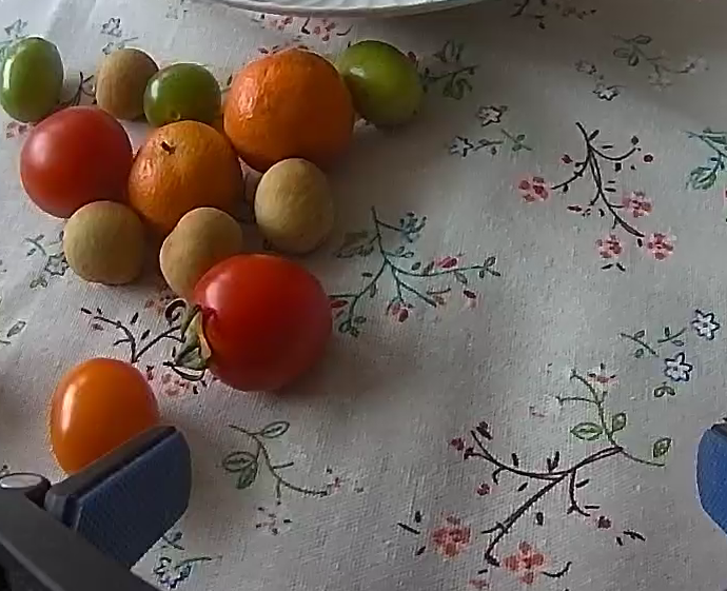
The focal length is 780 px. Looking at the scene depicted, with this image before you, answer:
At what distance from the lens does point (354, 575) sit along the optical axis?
0.609 feet

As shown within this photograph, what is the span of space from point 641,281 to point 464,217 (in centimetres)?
5.8

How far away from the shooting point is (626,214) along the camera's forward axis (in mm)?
242

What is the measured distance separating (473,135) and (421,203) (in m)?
0.034

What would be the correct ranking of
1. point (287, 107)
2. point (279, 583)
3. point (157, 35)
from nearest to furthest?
point (279, 583)
point (287, 107)
point (157, 35)

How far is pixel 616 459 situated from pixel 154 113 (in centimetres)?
18.4

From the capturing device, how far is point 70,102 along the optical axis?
286 mm

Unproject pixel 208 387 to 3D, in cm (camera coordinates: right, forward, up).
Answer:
(-4.4, 21.8, -2.6)

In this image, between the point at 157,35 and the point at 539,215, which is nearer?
the point at 539,215

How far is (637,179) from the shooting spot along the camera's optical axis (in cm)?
24.9

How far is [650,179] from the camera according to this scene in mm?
248

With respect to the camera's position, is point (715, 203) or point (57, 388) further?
point (715, 203)

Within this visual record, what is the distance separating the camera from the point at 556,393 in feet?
0.692

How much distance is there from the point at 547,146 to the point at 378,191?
5.9cm

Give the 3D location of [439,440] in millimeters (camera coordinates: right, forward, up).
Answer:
(20, 205, -38)

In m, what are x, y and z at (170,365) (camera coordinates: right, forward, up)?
(-0.055, 0.219, -0.020)

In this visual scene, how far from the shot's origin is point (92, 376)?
0.195 meters

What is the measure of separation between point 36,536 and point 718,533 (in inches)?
6.70

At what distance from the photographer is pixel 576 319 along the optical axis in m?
0.221

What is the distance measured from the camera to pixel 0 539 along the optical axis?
74 mm

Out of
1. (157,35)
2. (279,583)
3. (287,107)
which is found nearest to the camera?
(279,583)

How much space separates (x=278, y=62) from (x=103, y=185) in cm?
6.6
